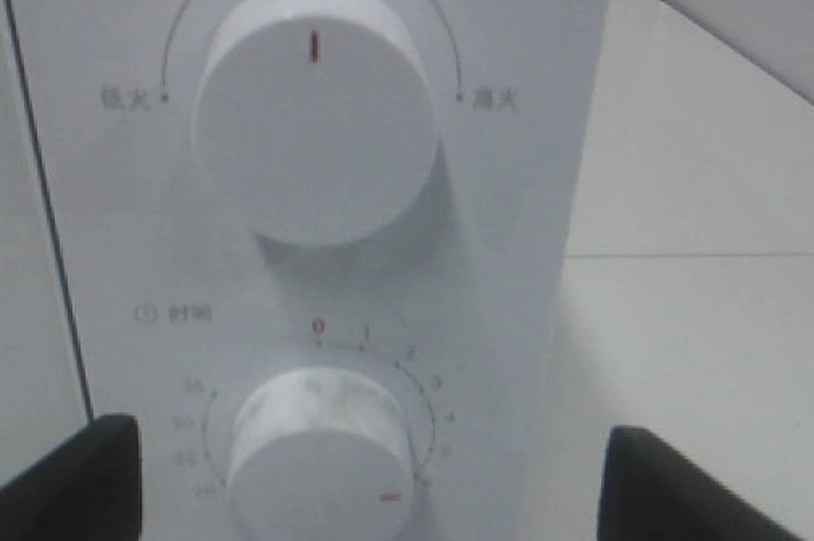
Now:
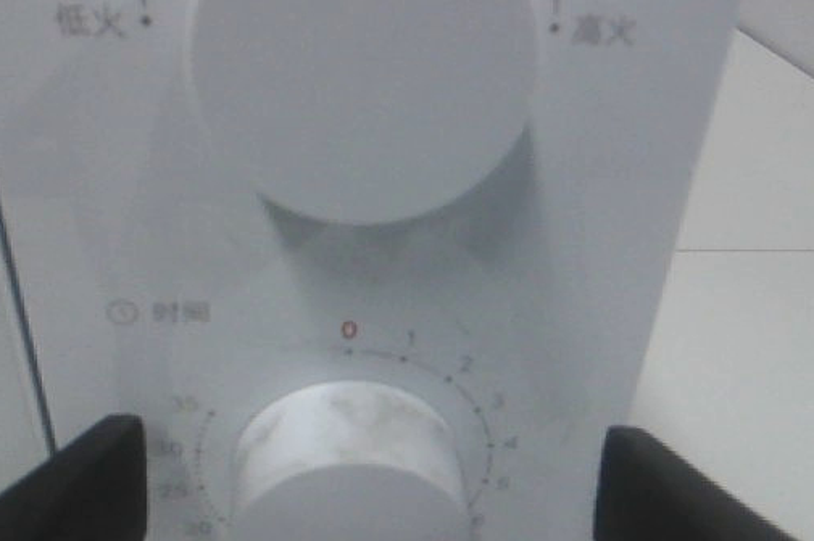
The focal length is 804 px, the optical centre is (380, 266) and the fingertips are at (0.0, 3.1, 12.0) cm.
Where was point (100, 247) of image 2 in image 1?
[130, 264]
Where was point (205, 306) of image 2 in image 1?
[208, 309]
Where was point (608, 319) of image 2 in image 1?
[517, 317]
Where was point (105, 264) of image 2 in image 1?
[133, 278]
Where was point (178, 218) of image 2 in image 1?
[188, 242]
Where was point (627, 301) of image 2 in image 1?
[530, 303]
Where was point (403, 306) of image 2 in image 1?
[360, 308]
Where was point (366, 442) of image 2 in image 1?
[330, 413]
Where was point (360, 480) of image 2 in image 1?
[325, 444]
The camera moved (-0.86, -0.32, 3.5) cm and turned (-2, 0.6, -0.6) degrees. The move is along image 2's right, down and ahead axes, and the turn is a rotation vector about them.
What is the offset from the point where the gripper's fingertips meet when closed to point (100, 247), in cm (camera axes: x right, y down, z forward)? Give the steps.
Match in image 1: (130, 264)
Lens distortion: small
With the camera's turn undone = (130, 264) rotated by (2, -0.6, 0.6) degrees = (121, 233)
Parallax in x = 121 - 100 = 21 px
Pixels from centre = 121 - 380 = -259 px
Depth = (focal length * move right - pixels from centre * move ahead) / parallax = (804 * (-0.86) - (-259) * 3.5) / 21 = (-691.44 - (-906.5)) / 21 = 215.06 / 21 = 10.2 cm
Right of the camera = (x - centre x) * depth / focal length = (100 - 380) * 10.2 / 804 = -3.6 cm
Down from the camera = (y - centre y) * depth / focal length = (247 - 266) * 10.2 / 804 = -0.2 cm
Offset = (right, down, depth) - fingertips = (-3.6, -0.2, 10.2) - (0.0, 3.1, 12.0) = (-3.6, -3.3, -1.8) cm
Would the fingertips close on that exact spot? no
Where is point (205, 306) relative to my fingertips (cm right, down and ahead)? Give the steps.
Match in image 1: (208, 309)
Lens distortion: small
With the camera's turn undone = (208, 309) rotated by (2, -0.6, 0.6) degrees = (199, 279)
Parallax in y = 279 - 306 = -27 px
Pixels from centre = 279 - 266 = 13 px
Depth = (focal length * move down - pixels from centre * move ahead) / parallax = (804 * (-0.32) - 13 * 3.5) / (-27) = (-257.28 - 45.5) / (-27) = -302.78 / (-27) = 11.2 cm
Right of the camera = (x - centre x) * depth / focal length = (205 - 380) * 11.2 / 804 = -2.4 cm
Down from the camera = (y - centre y) * depth / focal length = (306 - 266) * 11.2 / 804 = 0.6 cm
Offset = (right, down, depth) - fingertips = (-2.4, 0.6, 11.2) - (0.0, 3.1, 12.0) = (-2.4, -2.5, -0.8) cm
Would the fingertips close on that exact spot? no
